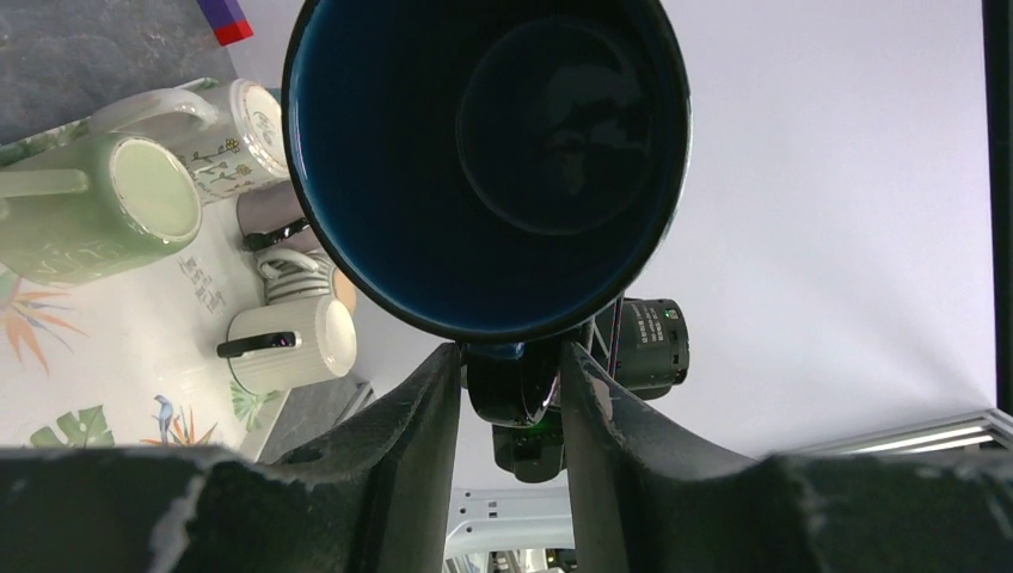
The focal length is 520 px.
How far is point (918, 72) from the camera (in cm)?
66.0
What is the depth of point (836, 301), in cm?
75.2
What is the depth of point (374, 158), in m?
0.146
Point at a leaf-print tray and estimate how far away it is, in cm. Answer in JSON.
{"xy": [40, 140], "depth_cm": 34.7}
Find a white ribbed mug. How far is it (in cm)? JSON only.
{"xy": [289, 349], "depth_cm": 48.7}
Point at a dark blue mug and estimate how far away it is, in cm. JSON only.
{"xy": [486, 114], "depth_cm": 16.1}
